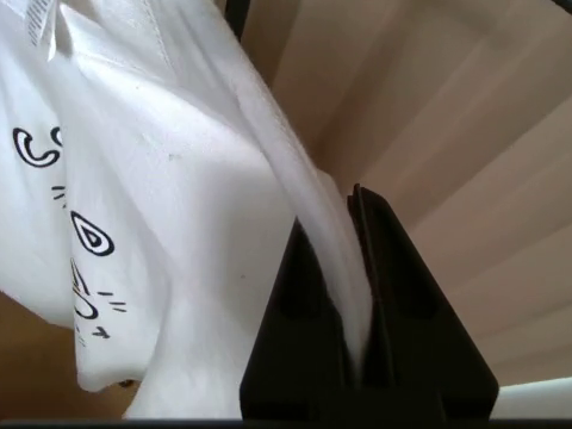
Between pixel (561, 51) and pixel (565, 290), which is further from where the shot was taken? pixel (565, 290)
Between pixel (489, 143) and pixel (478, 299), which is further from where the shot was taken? pixel (478, 299)
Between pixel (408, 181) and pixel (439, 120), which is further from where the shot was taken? pixel (408, 181)
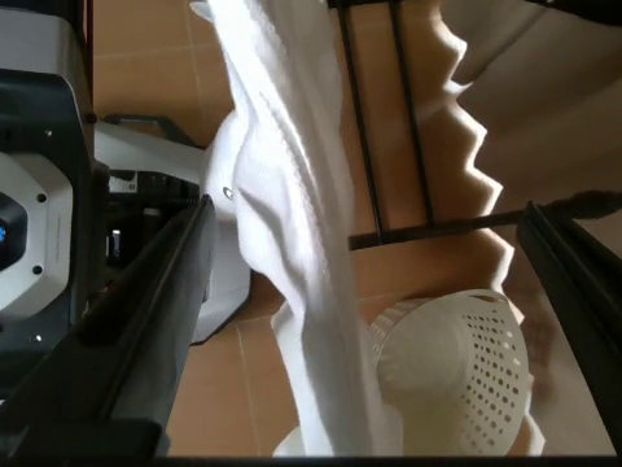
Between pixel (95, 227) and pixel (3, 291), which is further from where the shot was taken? pixel (95, 227)
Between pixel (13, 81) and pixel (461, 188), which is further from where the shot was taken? pixel (461, 188)
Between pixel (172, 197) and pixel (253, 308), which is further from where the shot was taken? pixel (253, 308)
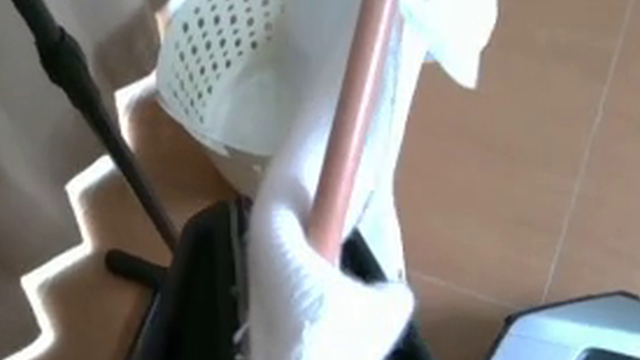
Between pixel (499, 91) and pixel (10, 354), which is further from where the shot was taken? pixel (499, 91)
